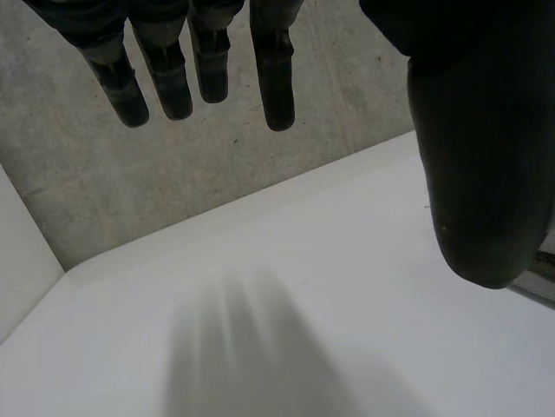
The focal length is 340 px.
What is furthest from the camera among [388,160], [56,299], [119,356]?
[388,160]

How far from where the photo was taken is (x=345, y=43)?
61.5cm

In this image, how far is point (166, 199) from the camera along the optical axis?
603mm

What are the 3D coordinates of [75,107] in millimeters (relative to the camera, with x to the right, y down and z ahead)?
(-325, -167, 540)

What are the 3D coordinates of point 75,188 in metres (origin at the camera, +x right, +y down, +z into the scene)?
(-0.340, -0.038, 0.567)

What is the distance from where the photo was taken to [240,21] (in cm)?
56.6

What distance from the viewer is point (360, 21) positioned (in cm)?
61.3

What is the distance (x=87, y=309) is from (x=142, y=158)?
0.281 meters

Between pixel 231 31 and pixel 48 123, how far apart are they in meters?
0.331

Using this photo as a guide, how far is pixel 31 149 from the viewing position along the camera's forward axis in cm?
54.1

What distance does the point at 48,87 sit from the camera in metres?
0.526

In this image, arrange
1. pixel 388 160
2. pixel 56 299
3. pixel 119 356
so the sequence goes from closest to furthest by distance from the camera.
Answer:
pixel 119 356
pixel 56 299
pixel 388 160

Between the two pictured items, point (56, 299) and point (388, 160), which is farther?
point (388, 160)

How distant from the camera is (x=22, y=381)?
294 millimetres

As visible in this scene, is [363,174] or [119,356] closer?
[119,356]

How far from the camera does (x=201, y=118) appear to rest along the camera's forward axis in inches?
23.11

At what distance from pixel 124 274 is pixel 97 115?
0.899 feet

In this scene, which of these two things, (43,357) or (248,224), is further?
(248,224)

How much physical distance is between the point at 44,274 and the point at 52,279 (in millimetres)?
17

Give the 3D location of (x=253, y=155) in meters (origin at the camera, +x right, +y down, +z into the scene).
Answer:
(-0.045, -0.103, 0.622)

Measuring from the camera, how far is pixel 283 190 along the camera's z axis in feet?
1.937

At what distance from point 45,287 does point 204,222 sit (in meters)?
0.252

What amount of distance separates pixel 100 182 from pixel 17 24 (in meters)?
0.254
